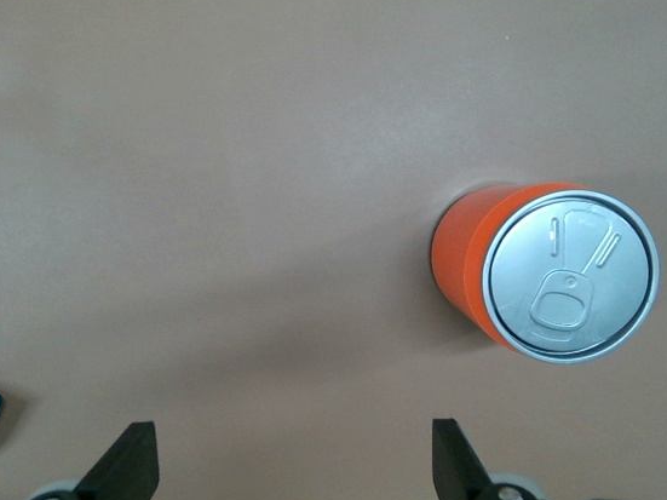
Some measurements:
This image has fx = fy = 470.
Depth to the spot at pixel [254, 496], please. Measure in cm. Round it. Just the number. 69
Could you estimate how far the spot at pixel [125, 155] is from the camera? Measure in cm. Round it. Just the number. 63
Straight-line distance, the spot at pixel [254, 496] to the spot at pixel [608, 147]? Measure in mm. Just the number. 701
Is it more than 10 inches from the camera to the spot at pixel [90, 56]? yep
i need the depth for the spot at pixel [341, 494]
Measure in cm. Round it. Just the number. 69
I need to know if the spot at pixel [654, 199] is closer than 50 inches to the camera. yep
